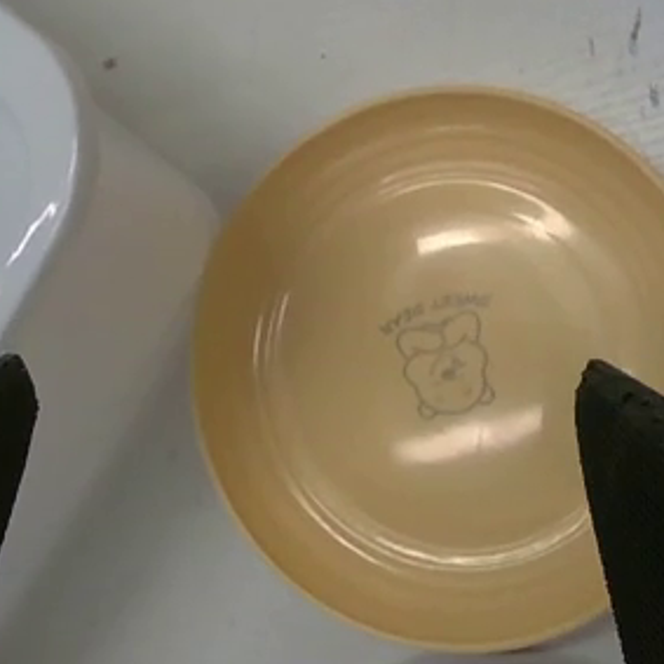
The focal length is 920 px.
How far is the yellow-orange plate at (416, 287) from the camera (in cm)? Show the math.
True size ~ 19.6 cm
Opposite edges: (303, 588), (604, 132)
Size in the image = sqrt((604 - 303)**2 + (588 - 132)**2) = 546 px
Depth = focal length * true size / size in the image = 920 * 19.6 / 546 = 33.0 cm
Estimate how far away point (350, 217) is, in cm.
36.2
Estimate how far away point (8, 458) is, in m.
0.138
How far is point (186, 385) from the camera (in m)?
0.392
